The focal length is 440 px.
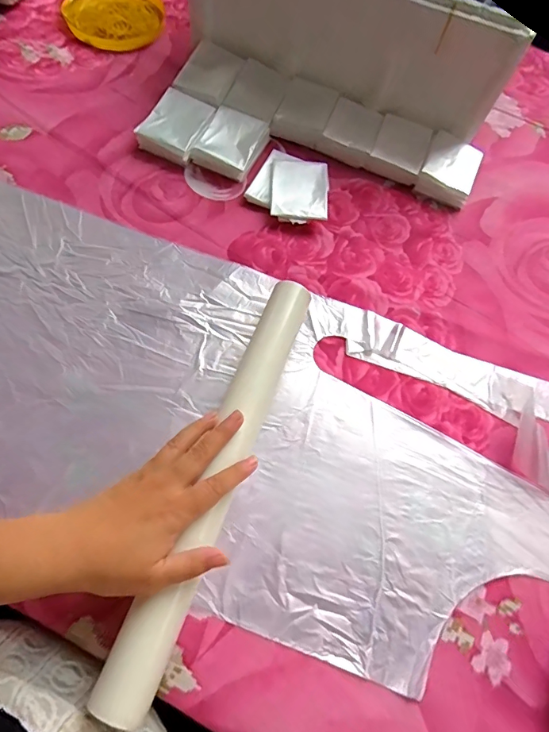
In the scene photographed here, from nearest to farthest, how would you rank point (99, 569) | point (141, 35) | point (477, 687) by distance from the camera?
point (99, 569)
point (477, 687)
point (141, 35)

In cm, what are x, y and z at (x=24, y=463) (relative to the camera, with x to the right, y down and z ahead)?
(-21.4, 8.3, 37.9)

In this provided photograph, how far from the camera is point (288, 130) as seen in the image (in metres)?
0.54

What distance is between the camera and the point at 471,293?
486 mm

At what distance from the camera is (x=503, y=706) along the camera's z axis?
1.115ft

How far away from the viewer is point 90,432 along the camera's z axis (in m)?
0.40

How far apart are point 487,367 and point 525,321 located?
78 millimetres

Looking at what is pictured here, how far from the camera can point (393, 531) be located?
1.257ft

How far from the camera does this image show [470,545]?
38.3cm

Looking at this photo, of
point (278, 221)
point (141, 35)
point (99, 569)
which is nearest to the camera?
point (99, 569)

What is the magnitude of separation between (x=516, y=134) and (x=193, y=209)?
0.45 m

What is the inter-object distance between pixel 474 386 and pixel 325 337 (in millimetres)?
154

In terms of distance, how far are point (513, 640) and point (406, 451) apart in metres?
0.16

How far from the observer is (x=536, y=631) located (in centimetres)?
36.2

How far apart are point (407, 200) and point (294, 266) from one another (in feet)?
0.57

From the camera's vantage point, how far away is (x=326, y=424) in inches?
16.34

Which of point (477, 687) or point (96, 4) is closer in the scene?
point (477, 687)

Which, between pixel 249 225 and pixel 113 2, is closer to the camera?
pixel 249 225

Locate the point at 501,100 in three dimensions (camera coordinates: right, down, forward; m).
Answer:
(0.317, -0.372, 0.614)

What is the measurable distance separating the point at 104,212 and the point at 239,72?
23.9 centimetres

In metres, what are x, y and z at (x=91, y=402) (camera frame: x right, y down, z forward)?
(-0.167, 0.033, 0.404)

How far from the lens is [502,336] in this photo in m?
0.47

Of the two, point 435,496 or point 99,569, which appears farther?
point 435,496
